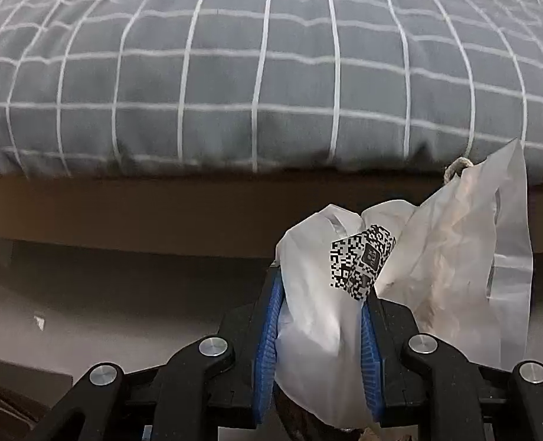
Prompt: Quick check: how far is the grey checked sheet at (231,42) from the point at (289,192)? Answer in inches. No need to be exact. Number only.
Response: 5

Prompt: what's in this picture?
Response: A black gripper is holding a crumpled white plastic bag next to a bed or similar surface covered in grey checked fabric.

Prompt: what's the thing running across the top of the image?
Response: grey checked sheet

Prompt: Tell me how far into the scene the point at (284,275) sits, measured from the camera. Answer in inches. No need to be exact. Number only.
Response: 4

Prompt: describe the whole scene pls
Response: Grey fabric with a white grid pattern covers a padded surface across the top, with a brown base or frame under it. Below that is a plain grey-brown floor area. At the lower right, black gripper fingers with blue inner pads have hold of a crumpled white plastic bag.

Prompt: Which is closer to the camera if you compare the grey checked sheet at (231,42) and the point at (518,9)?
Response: grey checked sheet at (231,42)

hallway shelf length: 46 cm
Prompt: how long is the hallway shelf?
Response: The hallway shelf is 46 cm long.

